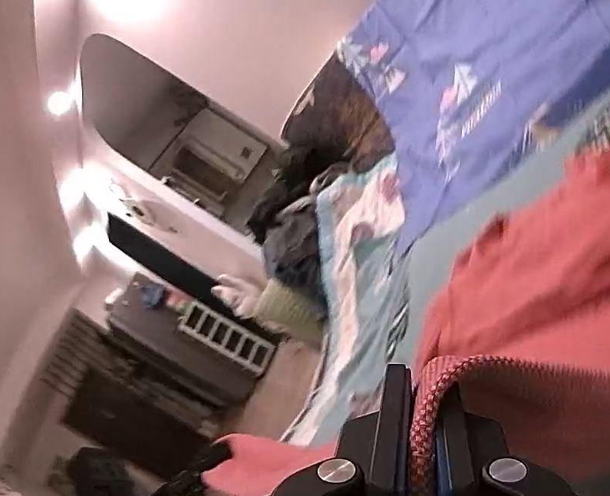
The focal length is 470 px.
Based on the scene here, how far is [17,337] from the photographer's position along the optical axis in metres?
3.97

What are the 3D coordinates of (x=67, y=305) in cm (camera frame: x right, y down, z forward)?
(-237.7, 53.1, 422.9)

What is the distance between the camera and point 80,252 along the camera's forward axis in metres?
4.04

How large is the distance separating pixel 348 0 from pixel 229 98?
2.410 ft

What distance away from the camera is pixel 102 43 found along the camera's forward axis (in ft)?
8.56

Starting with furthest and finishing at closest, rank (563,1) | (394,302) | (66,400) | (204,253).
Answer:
(66,400) > (204,253) > (394,302) > (563,1)

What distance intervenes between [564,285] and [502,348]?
8.3 centimetres

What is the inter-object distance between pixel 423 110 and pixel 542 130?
0.54m

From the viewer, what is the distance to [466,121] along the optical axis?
3.163 ft

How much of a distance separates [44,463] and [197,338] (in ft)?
7.03

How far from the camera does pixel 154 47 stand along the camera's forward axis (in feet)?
6.31

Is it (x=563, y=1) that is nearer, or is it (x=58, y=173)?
(x=563, y=1)

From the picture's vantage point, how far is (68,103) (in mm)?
2561

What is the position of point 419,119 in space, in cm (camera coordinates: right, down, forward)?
(29.2, -34.2, 119.6)

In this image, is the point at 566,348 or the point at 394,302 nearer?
the point at 566,348

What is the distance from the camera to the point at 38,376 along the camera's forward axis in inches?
158.72

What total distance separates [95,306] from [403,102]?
3961mm

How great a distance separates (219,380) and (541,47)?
12.968 feet

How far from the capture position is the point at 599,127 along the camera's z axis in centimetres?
43.1

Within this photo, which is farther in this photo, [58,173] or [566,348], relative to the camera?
[58,173]

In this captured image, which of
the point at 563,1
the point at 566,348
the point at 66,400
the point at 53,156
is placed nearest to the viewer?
the point at 566,348

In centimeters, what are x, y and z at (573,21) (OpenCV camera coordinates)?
(43.7, -40.0, 65.2)

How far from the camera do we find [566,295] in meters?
0.33
